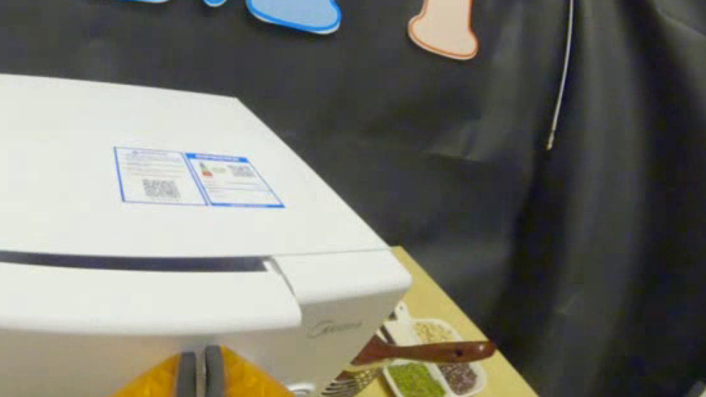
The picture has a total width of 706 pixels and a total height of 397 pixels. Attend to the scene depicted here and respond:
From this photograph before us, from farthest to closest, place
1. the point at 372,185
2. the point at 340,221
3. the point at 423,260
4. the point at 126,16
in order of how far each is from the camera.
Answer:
the point at 423,260 > the point at 372,185 > the point at 126,16 > the point at 340,221

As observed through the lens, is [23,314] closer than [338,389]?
Yes

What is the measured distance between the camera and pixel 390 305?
0.216 metres

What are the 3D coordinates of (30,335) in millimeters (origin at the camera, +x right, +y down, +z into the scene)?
(-99, 56, 98)

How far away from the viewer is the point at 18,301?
97mm

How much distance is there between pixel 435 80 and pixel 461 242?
16.11 inches

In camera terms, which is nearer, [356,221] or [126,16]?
[356,221]

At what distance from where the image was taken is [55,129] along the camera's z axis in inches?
7.63

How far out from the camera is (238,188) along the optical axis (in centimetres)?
21.9

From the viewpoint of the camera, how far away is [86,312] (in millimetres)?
110

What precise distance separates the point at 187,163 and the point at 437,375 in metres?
0.476

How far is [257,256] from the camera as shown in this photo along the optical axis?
17.6 cm

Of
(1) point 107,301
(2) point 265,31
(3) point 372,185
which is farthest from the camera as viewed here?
(3) point 372,185

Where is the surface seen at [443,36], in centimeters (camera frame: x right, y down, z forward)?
(17.6, -30.0, 65.4)

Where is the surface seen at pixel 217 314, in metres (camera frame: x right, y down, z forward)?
(-0.046, 0.049, 0.140)

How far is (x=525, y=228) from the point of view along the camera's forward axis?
0.929m

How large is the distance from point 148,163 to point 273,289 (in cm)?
10.9

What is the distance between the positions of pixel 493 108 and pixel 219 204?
2.352 ft

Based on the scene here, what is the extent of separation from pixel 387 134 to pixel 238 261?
21.69 inches

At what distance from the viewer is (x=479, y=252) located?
94.8 centimetres

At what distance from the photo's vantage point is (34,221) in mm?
128

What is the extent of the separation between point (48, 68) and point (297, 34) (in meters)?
0.331

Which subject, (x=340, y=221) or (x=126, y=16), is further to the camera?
(x=126, y=16)
